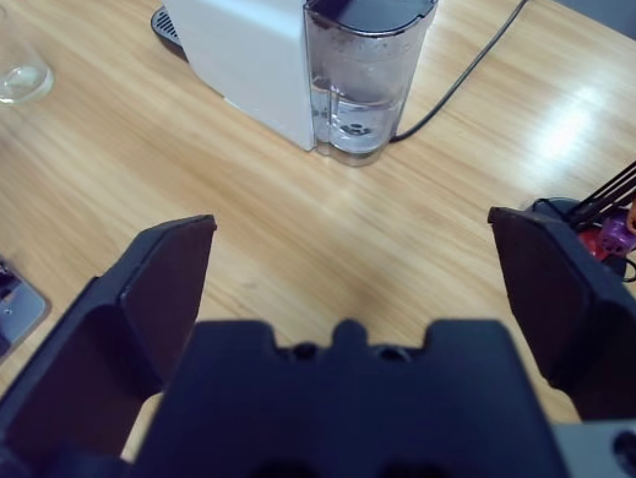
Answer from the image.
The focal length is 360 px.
is pixel (498, 178) behind pixel (128, 42) depth-wise
Return JSON.
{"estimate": false}
How far is pixel (54, 316) away from pixel (530, 167)? (Unit: cm) Return JSON.
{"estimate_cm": 49.9}
Distance, pixel (128, 42) to pixel (143, 55)? (Unit: cm) Return JSON.
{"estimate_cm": 3.4}
Under 60 cm from the camera, pixel (294, 287)? Return JSON.
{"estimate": true}
What's the 3D distance pixel (498, 178) to pixel (294, 287)? (Unit: cm) Return JSON.
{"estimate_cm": 25.0}
How far is pixel (54, 316) from where the picture was taken? (Unit: cm) Return JSON.
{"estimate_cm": 34.7}
